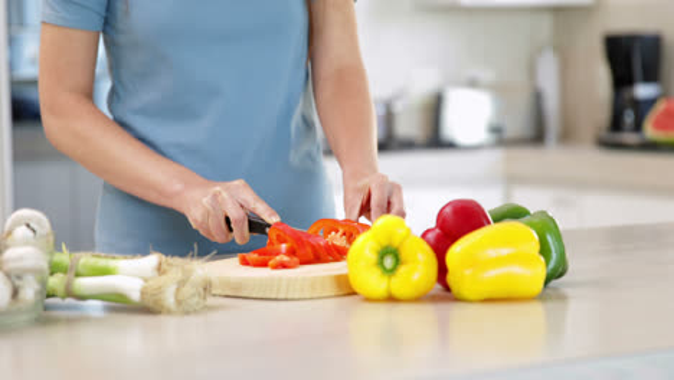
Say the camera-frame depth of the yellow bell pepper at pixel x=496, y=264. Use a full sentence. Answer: The camera is 1.46 metres from the yellow bell pepper at pixel x=496, y=264.
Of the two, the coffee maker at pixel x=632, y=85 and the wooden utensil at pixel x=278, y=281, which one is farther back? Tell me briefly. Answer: I'd go with the coffee maker.
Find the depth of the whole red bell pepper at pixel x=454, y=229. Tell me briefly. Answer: 1.53 metres.
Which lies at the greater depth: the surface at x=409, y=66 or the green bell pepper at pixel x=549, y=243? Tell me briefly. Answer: The more distant is the surface at x=409, y=66.
